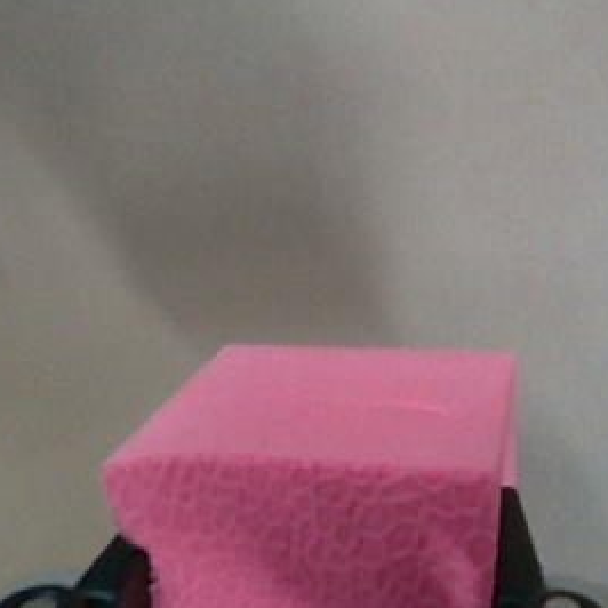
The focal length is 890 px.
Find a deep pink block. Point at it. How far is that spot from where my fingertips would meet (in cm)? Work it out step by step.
Where the fingertips would meet: pixel (333, 559), depth ≈ 16.4 cm
Deep pink block: pixel (307, 494), depth ≈ 12.4 cm
Ahead = object depth - fingertip depth = 12.4 - 16.4 = -4.0 cm
Right of the fingertips ≈ -0.1 cm
Down from the fingertips ≈ -2.4 cm
Straight-line distance = sqrt(ahead^2 + right^2 + down^2) = sqrt((-4.0)^2 + (-0.1)^2 + (-2.4)^2) = 4.7 cm
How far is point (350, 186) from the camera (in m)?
0.262
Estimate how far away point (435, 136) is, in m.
0.257
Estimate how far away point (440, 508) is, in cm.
12.1
